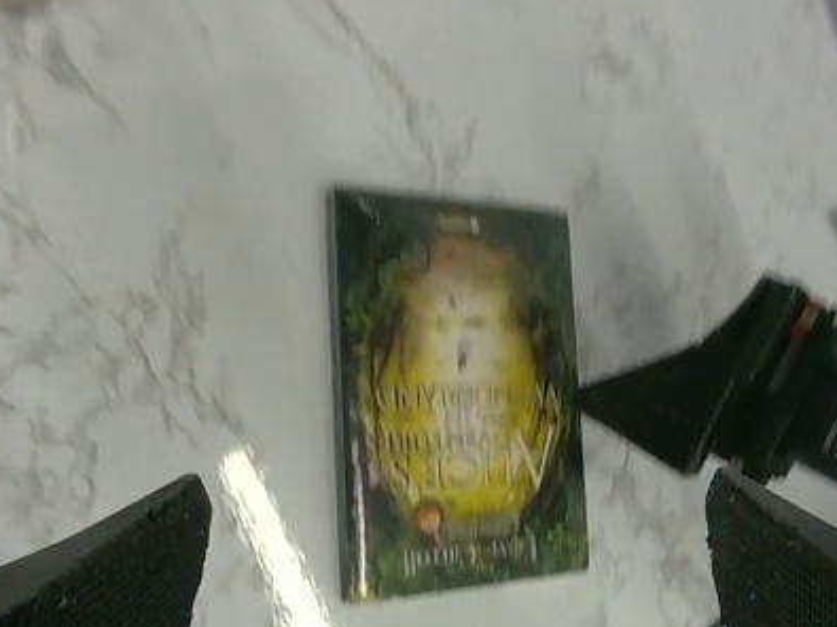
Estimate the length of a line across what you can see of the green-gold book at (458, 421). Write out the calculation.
Actual size: about 21.2 cm
Opposite edges: (449, 199), (465, 584)
Apparent size = sqrt((465 - 449)^2 + (584 - 199)^2) = 385 px
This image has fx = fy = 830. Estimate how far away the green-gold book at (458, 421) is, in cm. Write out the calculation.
Depth = focal length * actual size / apparent size = 830 * 21.2 / 385 = 45.7 cm
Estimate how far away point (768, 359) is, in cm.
37.0
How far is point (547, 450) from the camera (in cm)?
48.1
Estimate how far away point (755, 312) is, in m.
0.371
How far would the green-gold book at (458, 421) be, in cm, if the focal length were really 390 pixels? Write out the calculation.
Depth = focal length * actual size / apparent size = 390 * 21.2 / 385 = 21.5 cm
